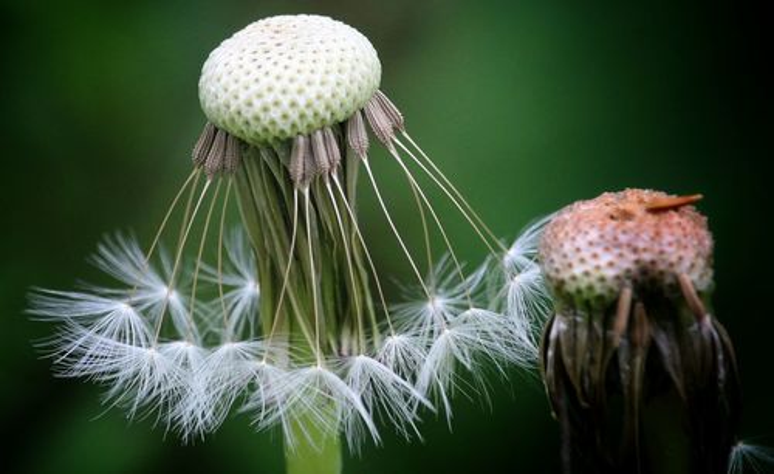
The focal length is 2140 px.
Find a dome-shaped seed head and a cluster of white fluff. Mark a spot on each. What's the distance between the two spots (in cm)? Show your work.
Dome-shaped seed head: at (288, 78), depth ≈ 14.8 cm
Cluster of white fluff: at (268, 372), depth ≈ 15.8 cm
Gap across the image ≈ 2.1 cm
Depth gap = 15.8 − 14.8 = 1.0 cm
Straight-line distance = √(gap across the image² + depth gap²) = √(2.1² + 1.0²) = 2.3 cm
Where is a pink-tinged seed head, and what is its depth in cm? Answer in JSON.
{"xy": [626, 245], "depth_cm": 13.5}
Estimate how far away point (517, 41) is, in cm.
19.8
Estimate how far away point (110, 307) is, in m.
0.17
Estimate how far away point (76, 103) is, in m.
0.21
